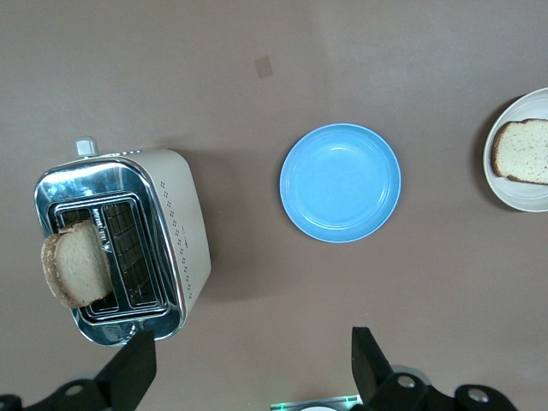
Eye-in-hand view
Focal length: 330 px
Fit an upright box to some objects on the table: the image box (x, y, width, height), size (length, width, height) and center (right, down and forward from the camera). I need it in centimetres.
- blue plate: [280, 123, 121, 120]; [19.3, 19.3, 1.9]; [11.0, -3.5, 55.9] cm

